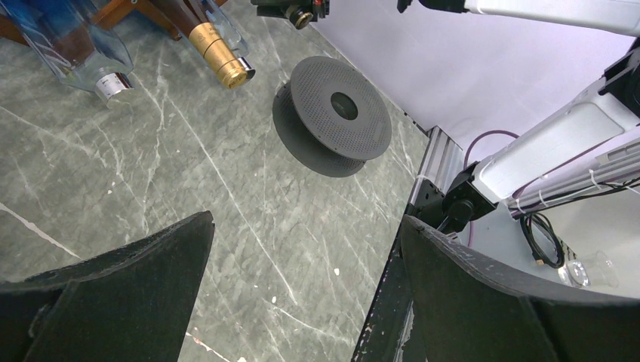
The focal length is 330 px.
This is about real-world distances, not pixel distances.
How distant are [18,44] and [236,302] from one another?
388mm

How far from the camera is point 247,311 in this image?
384 mm

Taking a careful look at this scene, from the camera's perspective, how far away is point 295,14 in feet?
1.382

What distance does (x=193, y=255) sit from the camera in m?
0.127

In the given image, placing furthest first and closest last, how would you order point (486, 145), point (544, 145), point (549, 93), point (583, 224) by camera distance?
1. point (583, 224)
2. point (486, 145)
3. point (549, 93)
4. point (544, 145)

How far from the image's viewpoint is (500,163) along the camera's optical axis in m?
0.467

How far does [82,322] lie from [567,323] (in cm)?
9.0

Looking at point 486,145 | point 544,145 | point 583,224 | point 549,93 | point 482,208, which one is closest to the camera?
point 544,145

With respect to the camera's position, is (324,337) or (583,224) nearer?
(324,337)

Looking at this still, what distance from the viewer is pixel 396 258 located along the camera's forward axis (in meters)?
0.543

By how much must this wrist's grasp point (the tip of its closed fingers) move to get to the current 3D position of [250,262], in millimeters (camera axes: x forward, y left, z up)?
(261, 81, -82)

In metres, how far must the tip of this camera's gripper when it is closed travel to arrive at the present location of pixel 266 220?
0.306

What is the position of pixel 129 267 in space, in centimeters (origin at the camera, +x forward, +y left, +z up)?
(8.4, 4.9, -2.2)

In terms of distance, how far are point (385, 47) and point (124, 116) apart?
54.4 centimetres

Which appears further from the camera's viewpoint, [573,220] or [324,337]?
[573,220]

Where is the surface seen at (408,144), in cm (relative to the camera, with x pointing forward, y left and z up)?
(70.3, -19.3, 8.3)

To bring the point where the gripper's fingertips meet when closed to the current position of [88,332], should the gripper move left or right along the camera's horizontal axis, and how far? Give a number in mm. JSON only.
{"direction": "left", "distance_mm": 43}

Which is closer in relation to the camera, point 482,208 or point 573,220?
point 482,208

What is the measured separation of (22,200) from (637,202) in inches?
46.45

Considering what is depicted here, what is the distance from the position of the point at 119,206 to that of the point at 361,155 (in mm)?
328

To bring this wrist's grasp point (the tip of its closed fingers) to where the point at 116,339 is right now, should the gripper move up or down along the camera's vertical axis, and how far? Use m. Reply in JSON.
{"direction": "down", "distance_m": 0.021}

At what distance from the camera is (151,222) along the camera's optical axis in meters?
0.369

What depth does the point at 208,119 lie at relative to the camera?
1.519ft

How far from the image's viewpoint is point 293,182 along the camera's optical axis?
0.498 metres

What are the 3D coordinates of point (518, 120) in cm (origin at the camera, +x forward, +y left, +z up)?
(70.5, -43.4, 13.7)

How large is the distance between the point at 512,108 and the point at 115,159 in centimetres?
73.8

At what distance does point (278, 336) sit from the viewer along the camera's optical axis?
15.38 inches
